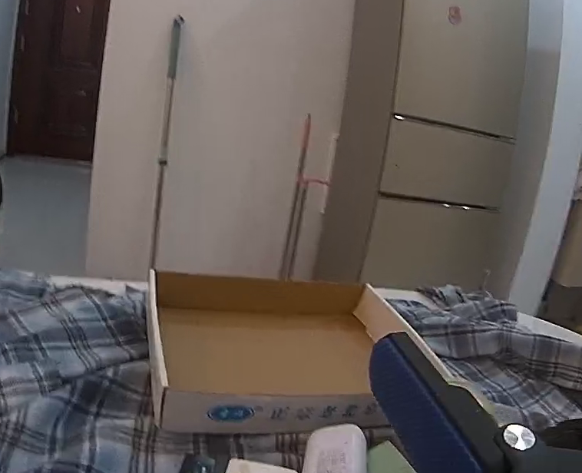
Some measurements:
lens-to-spot at 371,255 distance ... 155 cm
range to the spot at 31,38 ... 360 cm
distance from camera to the spot at 38,329 ... 34 cm
closest to lens, the spot at 43,205 or the spot at 99,423 ... The spot at 99,423
camera-to-spot at 268,262 distance ... 197 cm
distance camera to the spot at 256,246 ... 193 cm
